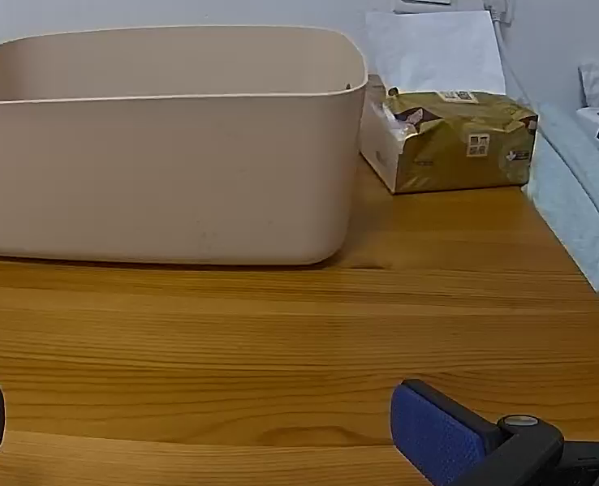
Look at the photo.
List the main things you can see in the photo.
Bin, tissue-style pack, white paper, wooden table, gripper
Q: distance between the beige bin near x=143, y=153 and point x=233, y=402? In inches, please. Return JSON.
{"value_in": 5.6}
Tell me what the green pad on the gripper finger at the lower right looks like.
That pad is blue, not green.
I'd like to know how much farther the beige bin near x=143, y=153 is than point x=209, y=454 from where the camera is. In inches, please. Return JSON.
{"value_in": 2.5}
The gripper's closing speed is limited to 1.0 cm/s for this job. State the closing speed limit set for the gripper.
The gripper's closing speed limit is 1.0 cm/s.
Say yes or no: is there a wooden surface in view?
Yes, there is.
